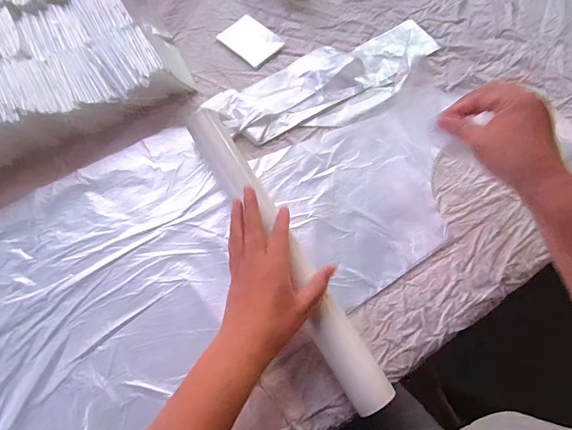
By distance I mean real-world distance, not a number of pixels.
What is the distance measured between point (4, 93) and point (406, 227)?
1.560 ft

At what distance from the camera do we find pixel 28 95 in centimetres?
39.6

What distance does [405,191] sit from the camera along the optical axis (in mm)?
428

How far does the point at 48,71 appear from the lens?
41.9cm

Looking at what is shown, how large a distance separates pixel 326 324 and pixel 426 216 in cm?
18.0

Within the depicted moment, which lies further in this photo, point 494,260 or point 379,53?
point 379,53

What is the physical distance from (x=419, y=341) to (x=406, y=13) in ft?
1.559

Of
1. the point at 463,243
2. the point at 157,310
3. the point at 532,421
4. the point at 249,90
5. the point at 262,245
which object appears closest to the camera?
the point at 532,421

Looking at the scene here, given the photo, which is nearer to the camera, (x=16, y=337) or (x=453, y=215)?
(x=16, y=337)

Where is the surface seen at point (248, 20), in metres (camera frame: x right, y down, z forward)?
(-0.056, -0.289, 0.522)

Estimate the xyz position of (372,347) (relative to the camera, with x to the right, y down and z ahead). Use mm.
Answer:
(89, 135, 364)

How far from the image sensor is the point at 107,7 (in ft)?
1.520

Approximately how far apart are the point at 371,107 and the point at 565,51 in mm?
320

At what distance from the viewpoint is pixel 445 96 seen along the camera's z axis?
480 mm

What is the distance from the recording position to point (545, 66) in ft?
1.625

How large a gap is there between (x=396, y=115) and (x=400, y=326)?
0.865 ft

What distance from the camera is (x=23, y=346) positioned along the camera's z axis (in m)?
0.351

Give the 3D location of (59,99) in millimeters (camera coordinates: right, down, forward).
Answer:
(-256, -130, 402)

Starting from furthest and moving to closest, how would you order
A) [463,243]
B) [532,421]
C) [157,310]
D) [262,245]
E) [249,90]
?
[249,90], [463,243], [157,310], [262,245], [532,421]

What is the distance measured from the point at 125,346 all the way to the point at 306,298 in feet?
0.614

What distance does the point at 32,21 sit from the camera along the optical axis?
450 mm

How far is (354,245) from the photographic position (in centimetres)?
40.1
